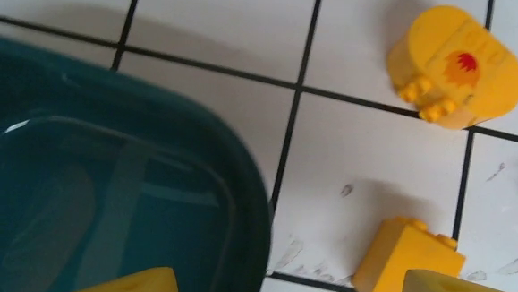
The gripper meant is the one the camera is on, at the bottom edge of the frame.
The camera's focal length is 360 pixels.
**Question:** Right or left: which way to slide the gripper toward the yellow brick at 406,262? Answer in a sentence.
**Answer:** Compared with the jaws, the yellow brick at 406,262 is off to the right.

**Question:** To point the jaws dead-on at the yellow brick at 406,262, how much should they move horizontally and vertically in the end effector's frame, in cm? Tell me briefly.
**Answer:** You'd move 5.2 cm to the right and 3.9 cm down.

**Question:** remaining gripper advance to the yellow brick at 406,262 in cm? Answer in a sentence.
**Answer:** Along where the gripper points, the separation between its tips and the yellow brick at 406,262 is 5.1 cm.

